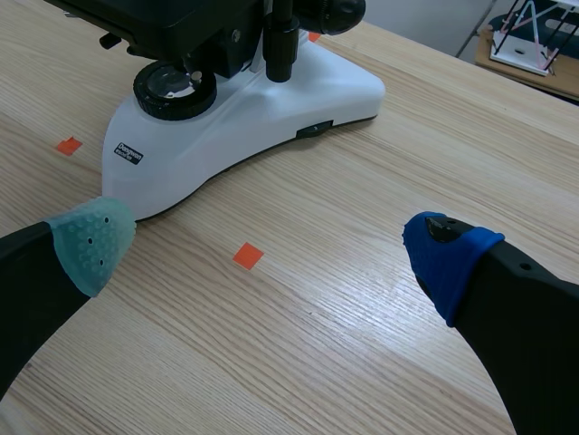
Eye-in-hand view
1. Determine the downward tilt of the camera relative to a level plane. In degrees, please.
59
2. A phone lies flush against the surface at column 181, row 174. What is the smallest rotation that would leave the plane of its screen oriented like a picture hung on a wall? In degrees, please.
5
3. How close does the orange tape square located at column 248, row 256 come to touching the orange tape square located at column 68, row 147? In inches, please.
7.7
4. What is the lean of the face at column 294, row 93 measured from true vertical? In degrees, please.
69
